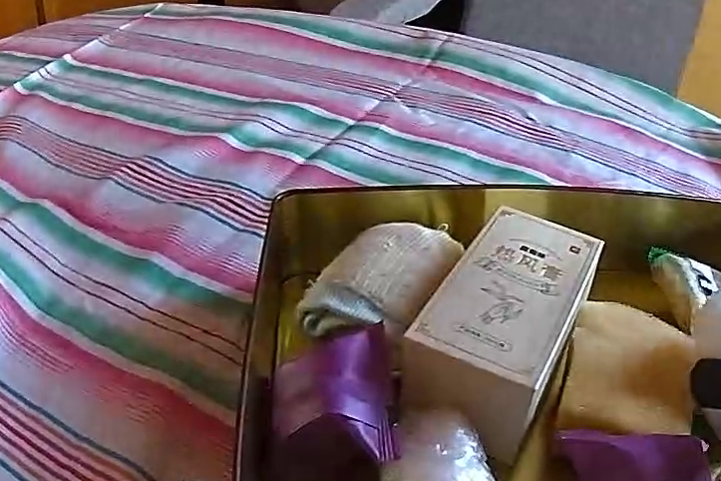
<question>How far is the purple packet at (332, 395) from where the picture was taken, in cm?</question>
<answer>20.3 cm</answer>
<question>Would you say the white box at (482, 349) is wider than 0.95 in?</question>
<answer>Yes</answer>
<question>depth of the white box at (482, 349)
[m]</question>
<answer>0.212 m</answer>
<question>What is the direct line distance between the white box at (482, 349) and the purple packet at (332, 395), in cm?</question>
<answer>5.4 cm</answer>
